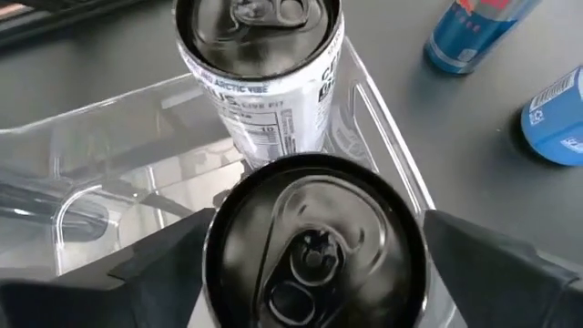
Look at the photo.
In this wrist-cam shot, is the blue-tabbed can seen at (476, 22) right of the fingers? yes
How much reach is still needed along the approach axis to get level with the blue-tabbed can seen at (476, 22)? The forward offset of the blue-tabbed can seen at (476, 22) from the gripper's fingertips along the gripper's pointing direction is 13.2cm.
Please report the distance between the lens and the dark can seen at (314, 255). Measured from the camera, the dark can seen at (314, 255) is 7.5cm away.
Please report the left/right offset of the dark can seen at (314, 255) from the gripper. The lateral shift required before the jaws line up with the dark can seen at (314, 255) is 0.5cm left.
Please say if the dark-topped can seen at (260, 46) is on the left or right of the tool. Compared with the jaws, the dark-topped can seen at (260, 46) is off to the left.
wrist cam: the blue-tabbed can seen at (476, 22) above or below the jaws' center line, how far From the hand camera's perspective, the blue-tabbed can seen at (476, 22) is offset from the gripper centerline by 7.8cm up.
